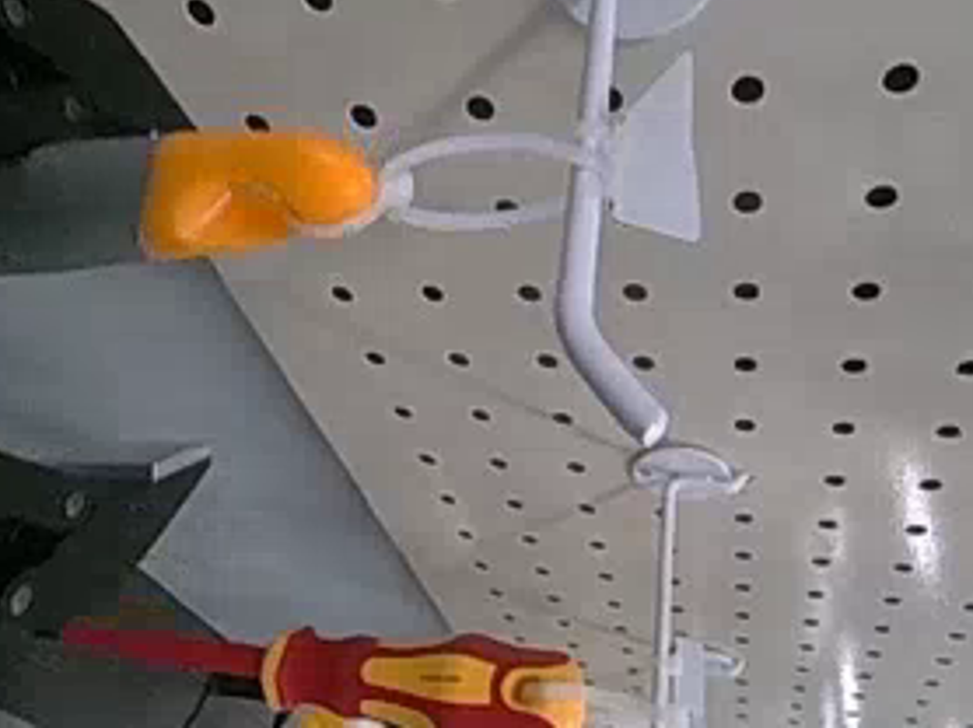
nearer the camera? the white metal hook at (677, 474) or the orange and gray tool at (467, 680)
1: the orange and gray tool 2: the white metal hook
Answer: 1: the orange and gray tool
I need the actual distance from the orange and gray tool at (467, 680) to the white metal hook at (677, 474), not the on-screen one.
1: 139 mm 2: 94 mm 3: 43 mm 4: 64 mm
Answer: 2: 94 mm
